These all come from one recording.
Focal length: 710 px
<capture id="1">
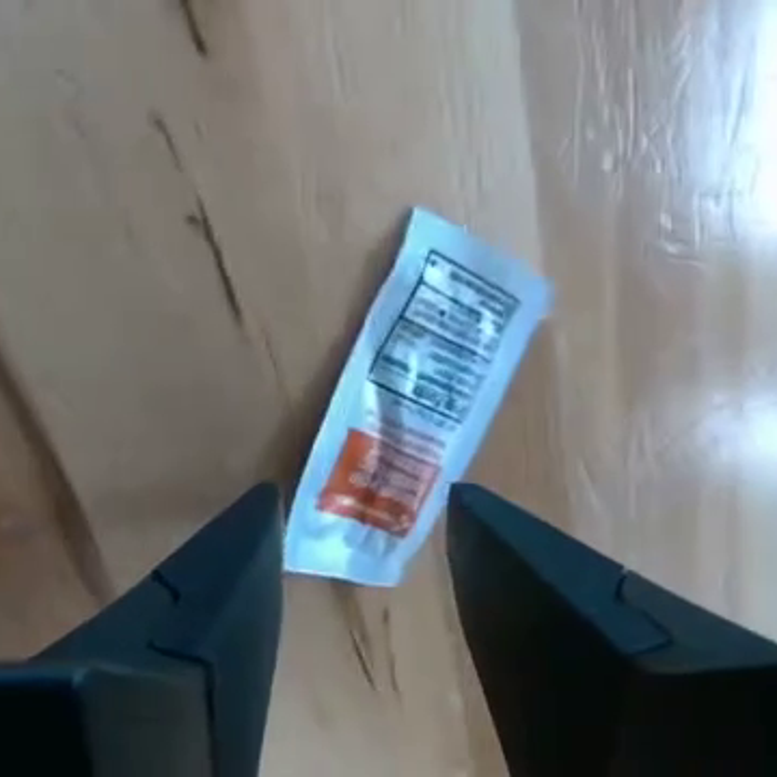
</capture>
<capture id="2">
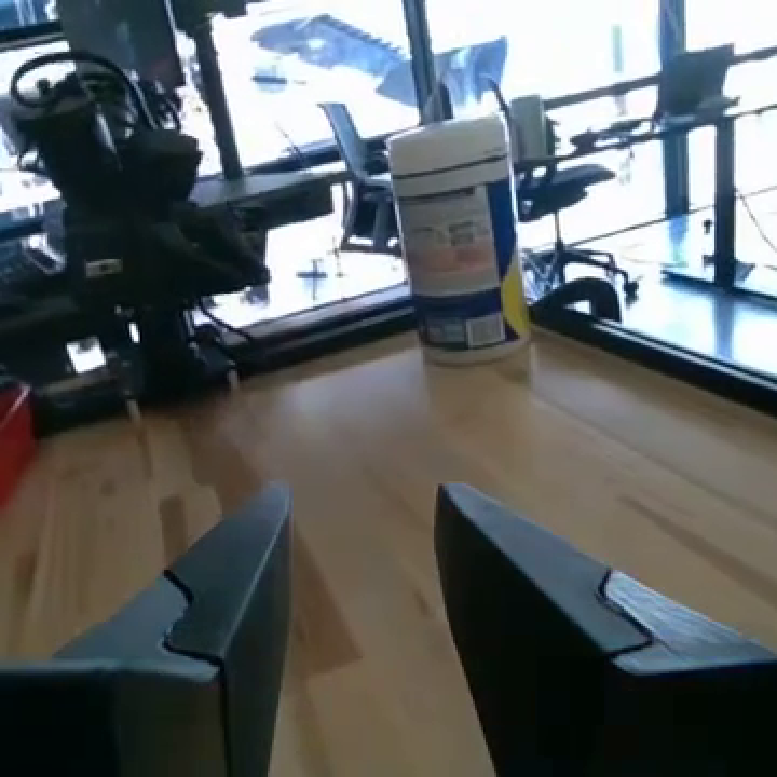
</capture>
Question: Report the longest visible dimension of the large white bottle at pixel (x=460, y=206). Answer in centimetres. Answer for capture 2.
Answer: 21

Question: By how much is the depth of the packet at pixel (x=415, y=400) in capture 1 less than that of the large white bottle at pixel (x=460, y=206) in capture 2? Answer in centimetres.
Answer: 48

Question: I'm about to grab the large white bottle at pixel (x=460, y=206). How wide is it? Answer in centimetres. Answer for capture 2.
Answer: 10

